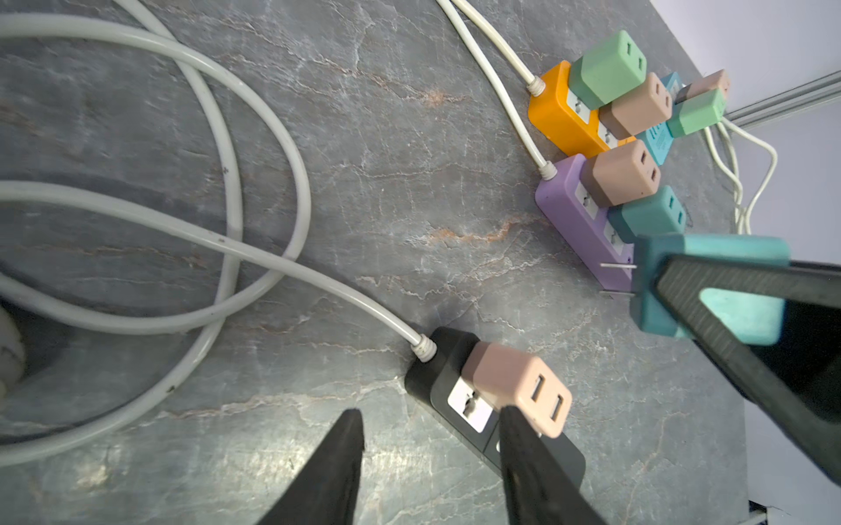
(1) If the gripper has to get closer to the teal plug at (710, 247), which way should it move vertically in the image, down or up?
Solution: Up.
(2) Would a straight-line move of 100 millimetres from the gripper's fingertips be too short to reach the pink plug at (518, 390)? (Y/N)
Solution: N.
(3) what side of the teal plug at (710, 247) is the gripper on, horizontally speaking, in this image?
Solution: Left.
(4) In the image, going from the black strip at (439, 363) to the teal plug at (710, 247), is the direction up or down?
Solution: Up.
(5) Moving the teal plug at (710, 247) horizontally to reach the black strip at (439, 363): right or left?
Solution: Left.
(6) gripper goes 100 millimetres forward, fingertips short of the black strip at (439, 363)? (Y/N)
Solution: N.
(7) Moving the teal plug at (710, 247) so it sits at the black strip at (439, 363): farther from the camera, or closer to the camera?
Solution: Farther.
